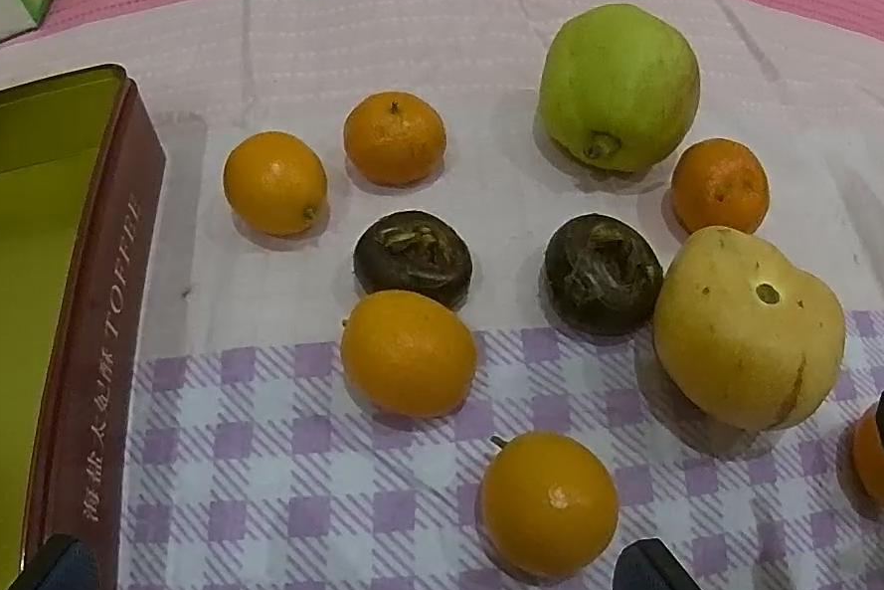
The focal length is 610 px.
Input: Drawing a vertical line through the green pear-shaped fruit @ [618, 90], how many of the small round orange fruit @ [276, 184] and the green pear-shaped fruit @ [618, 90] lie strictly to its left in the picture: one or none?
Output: one
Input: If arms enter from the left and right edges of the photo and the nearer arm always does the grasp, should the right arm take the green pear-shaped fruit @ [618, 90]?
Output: yes
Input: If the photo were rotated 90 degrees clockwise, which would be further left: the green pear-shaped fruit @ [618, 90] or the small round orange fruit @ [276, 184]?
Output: the small round orange fruit
